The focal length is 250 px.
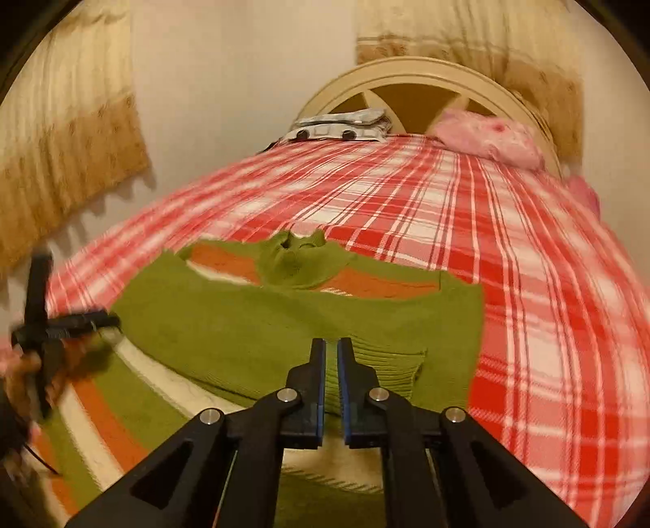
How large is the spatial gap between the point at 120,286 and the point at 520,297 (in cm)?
59.7

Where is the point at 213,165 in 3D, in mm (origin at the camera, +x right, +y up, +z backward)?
(-943, 942, -1743)

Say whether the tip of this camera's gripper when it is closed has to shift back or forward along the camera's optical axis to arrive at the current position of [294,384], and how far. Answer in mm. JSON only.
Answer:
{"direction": "back", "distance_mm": 42}

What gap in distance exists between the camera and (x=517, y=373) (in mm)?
165

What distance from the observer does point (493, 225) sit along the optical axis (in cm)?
36.4

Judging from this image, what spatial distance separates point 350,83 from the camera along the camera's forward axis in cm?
128.3

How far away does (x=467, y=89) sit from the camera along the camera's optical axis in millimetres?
962

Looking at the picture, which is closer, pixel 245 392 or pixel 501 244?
pixel 245 392

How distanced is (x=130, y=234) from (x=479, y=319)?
0.758m

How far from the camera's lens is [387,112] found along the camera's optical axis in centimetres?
130.3

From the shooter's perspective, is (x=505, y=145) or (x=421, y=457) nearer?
(x=421, y=457)

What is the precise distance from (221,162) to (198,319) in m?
2.032

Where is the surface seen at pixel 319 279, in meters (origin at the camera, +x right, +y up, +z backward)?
(-0.010, 0.001, -0.269)

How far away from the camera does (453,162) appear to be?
2.421 ft

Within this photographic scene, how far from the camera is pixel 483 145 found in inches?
32.48

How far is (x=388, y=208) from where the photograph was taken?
0.429 meters

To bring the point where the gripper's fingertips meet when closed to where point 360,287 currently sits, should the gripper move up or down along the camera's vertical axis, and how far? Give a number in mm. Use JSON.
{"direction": "up", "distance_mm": 29}

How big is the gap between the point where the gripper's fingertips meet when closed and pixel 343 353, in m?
0.021

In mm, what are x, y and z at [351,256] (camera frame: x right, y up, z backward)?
(28, 29, -302)

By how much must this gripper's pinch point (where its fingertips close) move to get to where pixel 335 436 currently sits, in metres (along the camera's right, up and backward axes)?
(0.003, -0.068, -0.014)

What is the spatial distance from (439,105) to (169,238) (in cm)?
154.2

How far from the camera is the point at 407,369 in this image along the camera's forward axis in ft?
0.537

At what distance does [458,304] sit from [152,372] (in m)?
0.304

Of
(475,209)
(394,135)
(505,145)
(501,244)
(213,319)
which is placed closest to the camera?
(213,319)

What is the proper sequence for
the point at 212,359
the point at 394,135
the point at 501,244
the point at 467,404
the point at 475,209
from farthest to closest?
the point at 394,135
the point at 475,209
the point at 501,244
the point at 212,359
the point at 467,404

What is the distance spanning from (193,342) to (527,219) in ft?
1.955

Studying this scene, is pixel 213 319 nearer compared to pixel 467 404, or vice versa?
pixel 467 404
